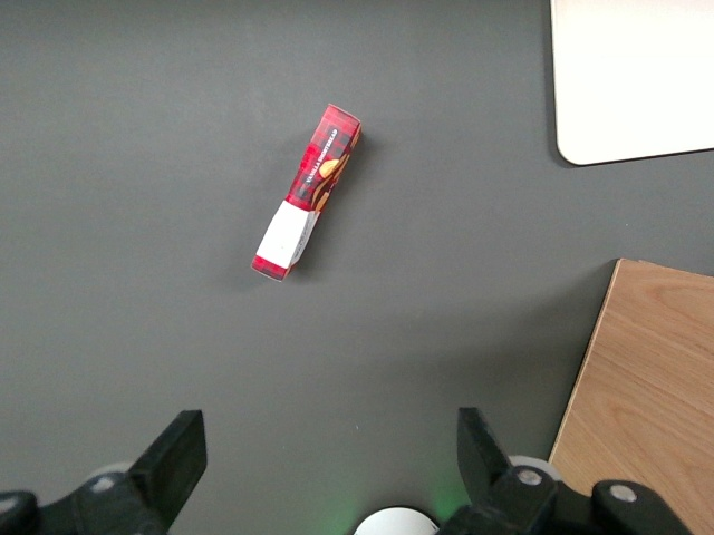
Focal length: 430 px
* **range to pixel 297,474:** 67 cm.
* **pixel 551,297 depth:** 62 cm.
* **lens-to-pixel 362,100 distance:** 57 cm.
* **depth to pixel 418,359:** 64 cm.
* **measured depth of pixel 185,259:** 61 cm.
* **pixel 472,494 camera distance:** 13 cm.
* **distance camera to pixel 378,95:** 57 cm.
